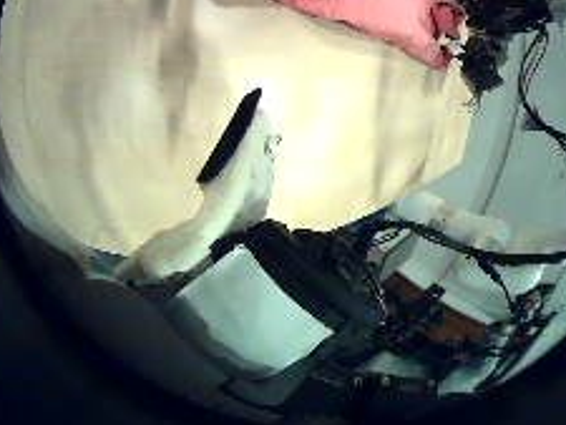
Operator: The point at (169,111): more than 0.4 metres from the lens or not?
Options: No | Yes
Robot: No
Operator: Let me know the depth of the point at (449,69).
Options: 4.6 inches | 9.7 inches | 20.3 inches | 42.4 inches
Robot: 9.7 inches
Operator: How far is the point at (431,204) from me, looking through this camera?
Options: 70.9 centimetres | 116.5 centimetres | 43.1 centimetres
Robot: 43.1 centimetres
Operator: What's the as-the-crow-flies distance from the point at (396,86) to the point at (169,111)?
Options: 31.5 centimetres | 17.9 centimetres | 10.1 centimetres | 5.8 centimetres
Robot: 31.5 centimetres
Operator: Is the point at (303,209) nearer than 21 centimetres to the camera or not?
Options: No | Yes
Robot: No
